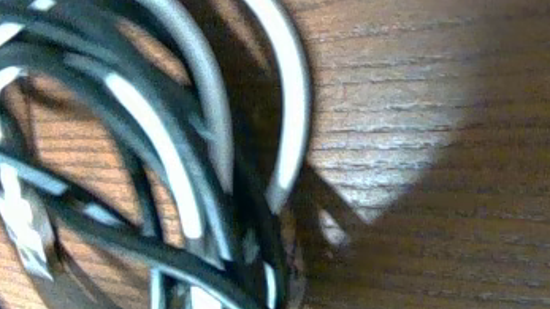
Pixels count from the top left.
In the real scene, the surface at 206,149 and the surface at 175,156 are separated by six millimetres, point to point.
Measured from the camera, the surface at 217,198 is eighty-eight millimetres away.
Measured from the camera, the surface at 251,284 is eighty-nine millimetres away.
